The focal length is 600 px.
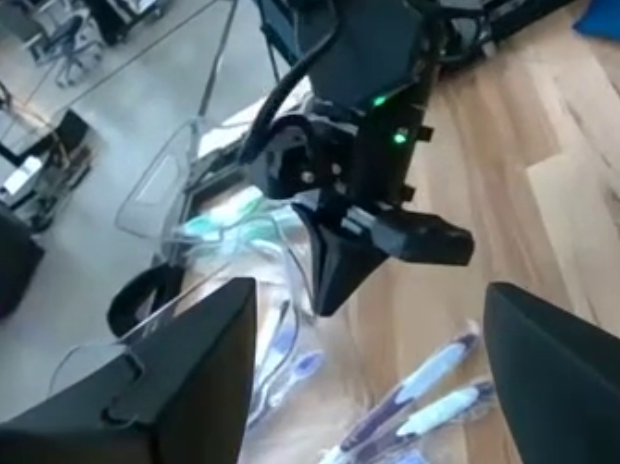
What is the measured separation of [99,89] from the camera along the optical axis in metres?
5.154

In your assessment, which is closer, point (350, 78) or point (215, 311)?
point (215, 311)

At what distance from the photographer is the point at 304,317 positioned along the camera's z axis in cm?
55.2

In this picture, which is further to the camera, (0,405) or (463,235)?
(0,405)

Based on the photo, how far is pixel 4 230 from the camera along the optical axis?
11.374 feet

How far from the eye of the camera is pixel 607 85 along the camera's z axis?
1.620 ft

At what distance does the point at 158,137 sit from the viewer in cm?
369.8

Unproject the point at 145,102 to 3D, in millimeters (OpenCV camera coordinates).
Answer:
(-1169, -922, 4255)

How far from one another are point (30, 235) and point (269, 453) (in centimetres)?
351.6

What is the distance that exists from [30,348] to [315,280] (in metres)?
2.908

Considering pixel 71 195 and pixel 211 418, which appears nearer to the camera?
pixel 211 418

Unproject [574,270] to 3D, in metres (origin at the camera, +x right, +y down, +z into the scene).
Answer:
(0.182, 0.027, 0.409)

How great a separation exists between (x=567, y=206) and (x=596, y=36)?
20.0 cm

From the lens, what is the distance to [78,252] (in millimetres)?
3342

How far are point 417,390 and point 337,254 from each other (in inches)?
4.40

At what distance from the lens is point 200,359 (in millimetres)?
74

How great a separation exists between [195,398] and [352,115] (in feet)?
1.017

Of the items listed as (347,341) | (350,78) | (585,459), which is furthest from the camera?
(347,341)

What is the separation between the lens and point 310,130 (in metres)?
0.356

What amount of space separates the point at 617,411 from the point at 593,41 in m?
0.559

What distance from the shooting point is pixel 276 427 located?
48.9 cm

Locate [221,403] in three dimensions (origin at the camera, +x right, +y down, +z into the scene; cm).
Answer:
(-1.2, 2.3, 8.1)

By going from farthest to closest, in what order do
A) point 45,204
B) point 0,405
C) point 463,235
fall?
point 45,204, point 0,405, point 463,235
